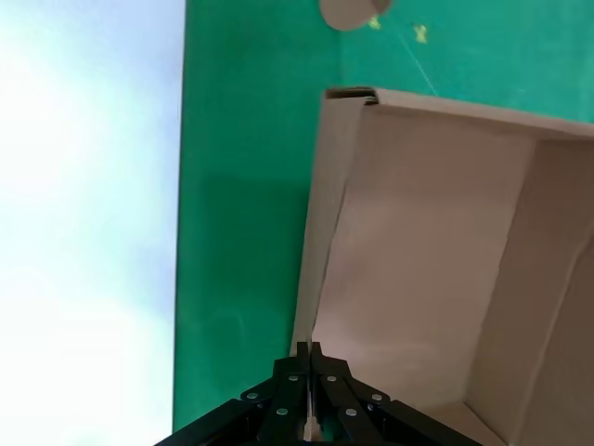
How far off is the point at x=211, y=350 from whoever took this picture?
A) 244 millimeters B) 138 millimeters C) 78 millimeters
A
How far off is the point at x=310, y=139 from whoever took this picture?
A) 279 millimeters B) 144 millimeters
A
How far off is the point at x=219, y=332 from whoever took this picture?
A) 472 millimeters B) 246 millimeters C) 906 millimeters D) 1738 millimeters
B
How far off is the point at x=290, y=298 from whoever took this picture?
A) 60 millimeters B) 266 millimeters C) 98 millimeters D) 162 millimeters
B
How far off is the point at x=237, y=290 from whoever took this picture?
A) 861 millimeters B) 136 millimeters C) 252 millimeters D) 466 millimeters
C
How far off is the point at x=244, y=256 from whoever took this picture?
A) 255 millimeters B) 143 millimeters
A
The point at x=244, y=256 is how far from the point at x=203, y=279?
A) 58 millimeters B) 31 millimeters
B
